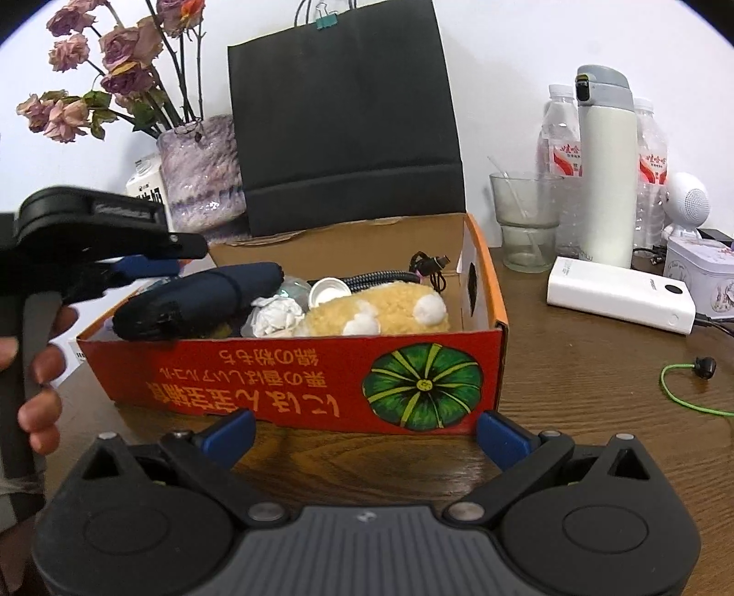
Q: distance camera the point at (214, 319)
Use centimeters. No need to be exact. Answer in JSON.
A: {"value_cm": 20}
Q: How far is the point at (410, 71) from where the picture was taken, in centimeters? No need to be exact. Answer in JSON.
A: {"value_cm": 27}
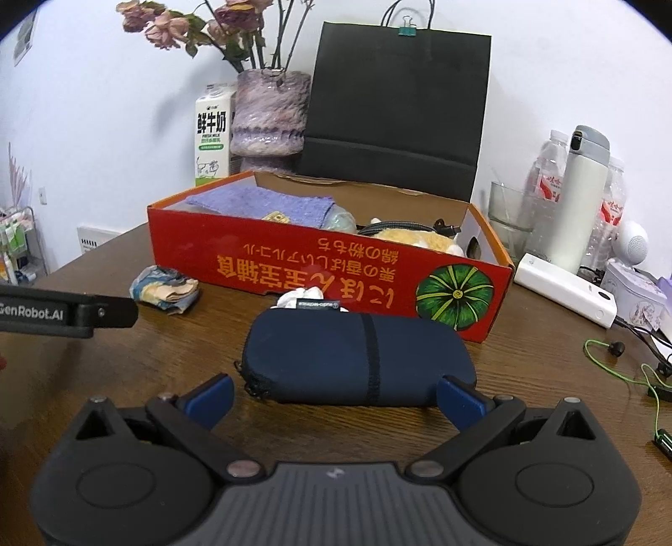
Q: distance camera the point at (379, 261)
Use centimeters. No need to be exact. Answer in JSON.
A: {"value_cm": 22}
Q: How far is the point at (520, 268) from where the picture was taken, in centimeters? No need to be exact. Answer in JSON.
A: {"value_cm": 34}
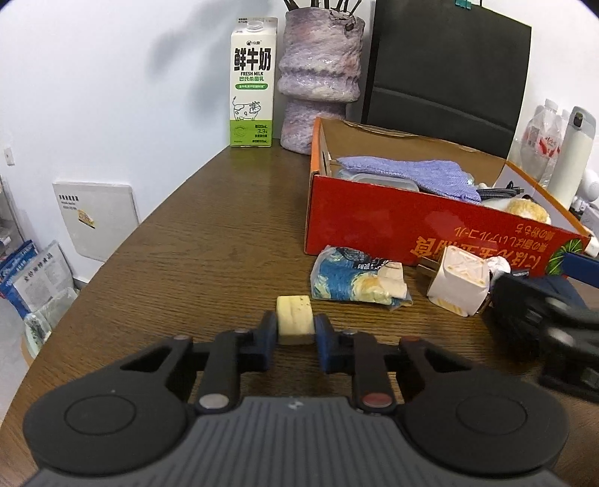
Q: distance camera the point at (178, 448)
Use centimeters. No need to be exact. Answer in JSON.
A: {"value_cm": 4}
Q: How far is the point at (482, 276) from where the picture was taken, in centimeters? No need to be exact. Answer in JSON.
A: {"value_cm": 18}
